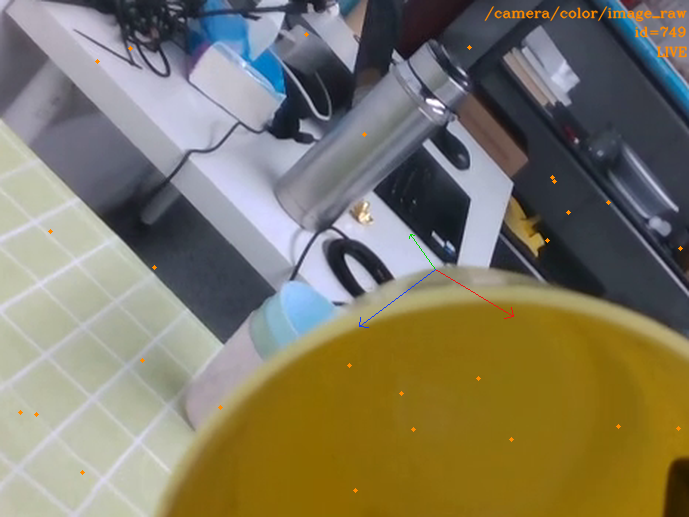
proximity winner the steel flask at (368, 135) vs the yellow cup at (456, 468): The yellow cup.
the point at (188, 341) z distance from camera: 70.2 centimetres.
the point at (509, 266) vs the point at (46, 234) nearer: The point at (46, 234).
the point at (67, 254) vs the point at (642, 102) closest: The point at (67, 254).
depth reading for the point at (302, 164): 101.5 centimetres.
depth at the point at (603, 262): 267.6 centimetres.
